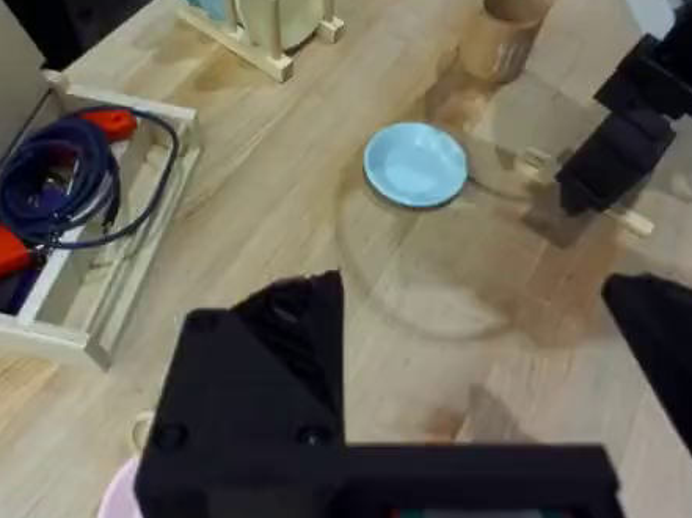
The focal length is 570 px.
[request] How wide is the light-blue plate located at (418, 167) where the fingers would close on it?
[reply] It measures about 3.1 in.
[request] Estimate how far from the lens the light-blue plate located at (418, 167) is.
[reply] Its depth is about 17.4 in.
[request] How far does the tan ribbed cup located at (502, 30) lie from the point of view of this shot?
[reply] I'd estimate 17.8 in.
